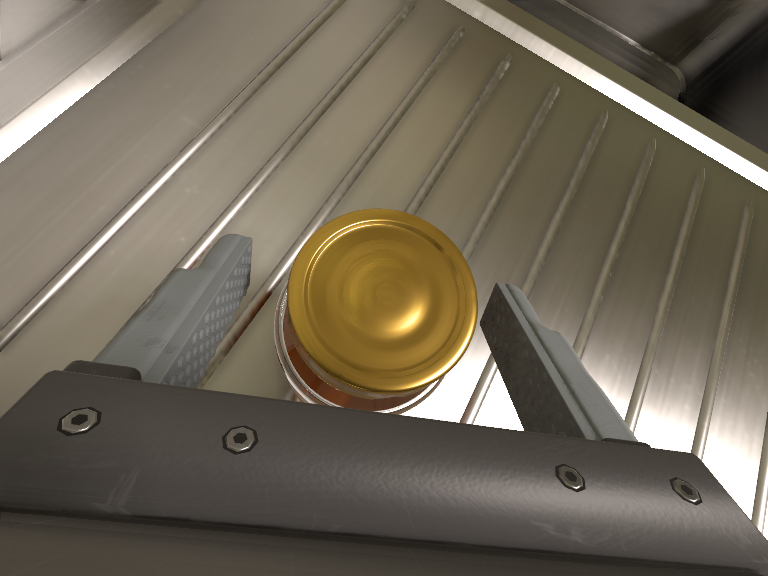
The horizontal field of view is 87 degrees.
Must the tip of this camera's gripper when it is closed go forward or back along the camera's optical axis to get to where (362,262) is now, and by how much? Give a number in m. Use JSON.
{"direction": "back", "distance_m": 0.027}

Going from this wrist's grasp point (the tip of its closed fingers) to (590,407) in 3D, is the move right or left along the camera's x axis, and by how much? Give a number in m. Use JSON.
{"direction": "right", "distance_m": 0.054}

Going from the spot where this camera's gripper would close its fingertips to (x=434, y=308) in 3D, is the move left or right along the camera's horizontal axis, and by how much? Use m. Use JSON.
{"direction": "right", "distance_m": 0.019}

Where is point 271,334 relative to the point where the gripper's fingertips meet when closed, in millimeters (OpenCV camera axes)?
(-58, 27, 69)

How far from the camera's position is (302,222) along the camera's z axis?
246 mm

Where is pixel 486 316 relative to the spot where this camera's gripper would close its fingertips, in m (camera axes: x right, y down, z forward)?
(0.043, 0.013, 0.003)

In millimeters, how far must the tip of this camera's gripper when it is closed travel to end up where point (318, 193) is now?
123

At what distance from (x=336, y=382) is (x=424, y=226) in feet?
0.186

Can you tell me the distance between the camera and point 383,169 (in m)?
0.269

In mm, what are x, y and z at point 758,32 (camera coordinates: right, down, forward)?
(606, -414, 652)

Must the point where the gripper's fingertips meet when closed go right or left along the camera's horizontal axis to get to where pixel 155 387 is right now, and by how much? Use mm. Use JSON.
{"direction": "left", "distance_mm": 31}

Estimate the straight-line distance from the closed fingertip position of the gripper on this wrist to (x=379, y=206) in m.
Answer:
0.118

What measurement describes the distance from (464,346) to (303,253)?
56mm

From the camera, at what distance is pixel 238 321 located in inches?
8.57

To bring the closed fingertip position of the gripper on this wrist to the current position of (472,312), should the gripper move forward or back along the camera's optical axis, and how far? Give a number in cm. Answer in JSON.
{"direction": "back", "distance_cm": 2.8}

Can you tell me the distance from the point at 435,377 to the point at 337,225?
2.17 inches

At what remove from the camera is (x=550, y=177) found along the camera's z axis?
293 millimetres

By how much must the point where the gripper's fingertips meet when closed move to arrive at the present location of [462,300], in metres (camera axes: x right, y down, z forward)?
(0.028, 0.006, -0.027)

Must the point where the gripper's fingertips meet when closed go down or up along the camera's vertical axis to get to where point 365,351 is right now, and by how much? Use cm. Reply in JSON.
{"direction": "down", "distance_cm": 2.0}

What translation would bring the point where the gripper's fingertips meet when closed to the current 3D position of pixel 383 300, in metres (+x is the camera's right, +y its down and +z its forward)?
(0.004, 0.006, -0.031)
